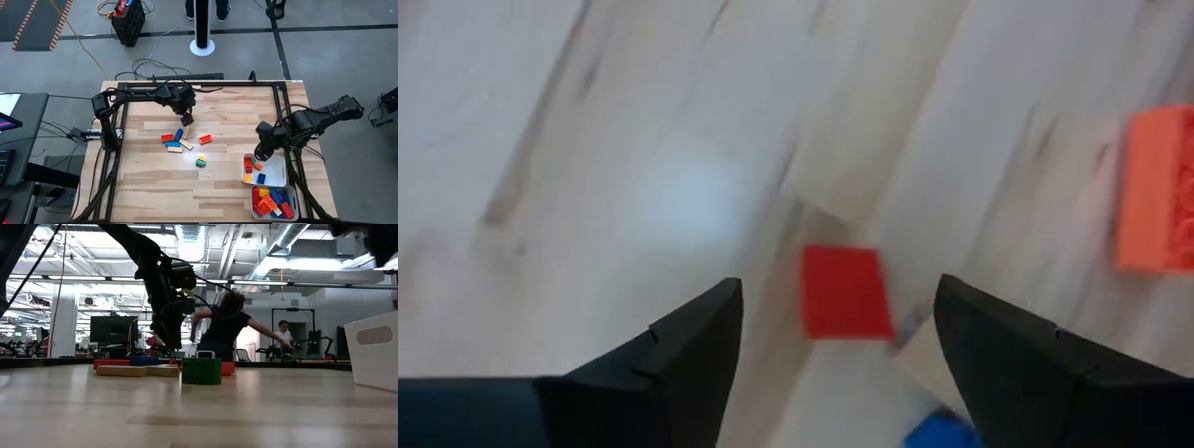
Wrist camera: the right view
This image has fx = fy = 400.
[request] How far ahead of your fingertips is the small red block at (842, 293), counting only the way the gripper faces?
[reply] About 3.9 centimeters along the axis.
